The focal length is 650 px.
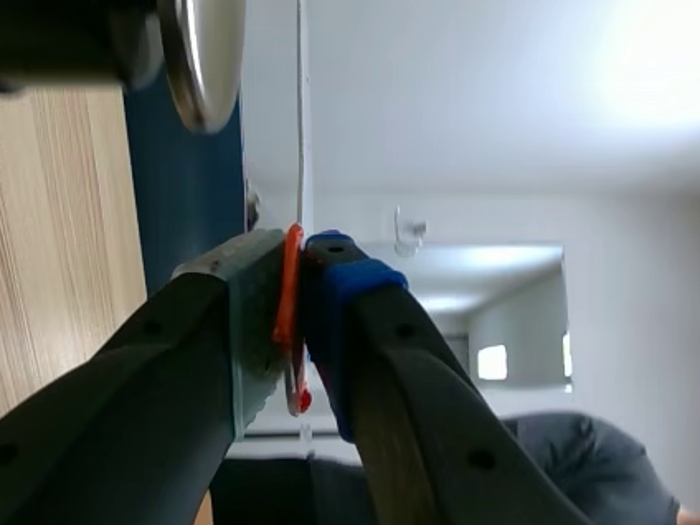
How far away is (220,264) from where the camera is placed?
0.11 metres

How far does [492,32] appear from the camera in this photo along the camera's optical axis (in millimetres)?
1652

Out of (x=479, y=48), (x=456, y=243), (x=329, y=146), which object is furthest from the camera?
(x=456, y=243)

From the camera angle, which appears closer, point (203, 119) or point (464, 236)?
point (203, 119)

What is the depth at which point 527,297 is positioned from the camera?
2.89 m

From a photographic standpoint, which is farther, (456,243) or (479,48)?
(456,243)

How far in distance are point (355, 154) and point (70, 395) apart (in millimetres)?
2399

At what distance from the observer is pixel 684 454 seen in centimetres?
257.5

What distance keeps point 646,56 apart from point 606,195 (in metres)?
1.12

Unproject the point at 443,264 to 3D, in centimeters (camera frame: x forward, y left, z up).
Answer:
(283.1, -40.8, -0.9)

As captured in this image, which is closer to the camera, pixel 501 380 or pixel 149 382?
pixel 149 382

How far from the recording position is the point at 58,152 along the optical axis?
385mm

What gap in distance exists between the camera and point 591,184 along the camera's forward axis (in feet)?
8.73

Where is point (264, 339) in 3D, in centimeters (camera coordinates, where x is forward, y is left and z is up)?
(11.3, 1.5, -1.3)

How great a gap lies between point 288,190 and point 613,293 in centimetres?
145.1

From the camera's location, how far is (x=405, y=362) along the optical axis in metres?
0.08

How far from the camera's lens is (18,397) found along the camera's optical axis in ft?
1.13

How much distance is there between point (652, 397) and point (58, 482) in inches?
114.47

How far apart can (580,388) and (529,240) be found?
0.65 meters

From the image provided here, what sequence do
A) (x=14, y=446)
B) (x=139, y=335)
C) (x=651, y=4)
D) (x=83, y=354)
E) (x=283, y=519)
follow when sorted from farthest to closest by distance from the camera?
(x=651, y=4) → (x=283, y=519) → (x=83, y=354) → (x=139, y=335) → (x=14, y=446)

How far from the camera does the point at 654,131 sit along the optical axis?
7.146 ft

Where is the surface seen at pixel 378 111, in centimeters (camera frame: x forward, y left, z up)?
(209.8, -9.4, 49.5)

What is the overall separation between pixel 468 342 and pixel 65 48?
9.425ft
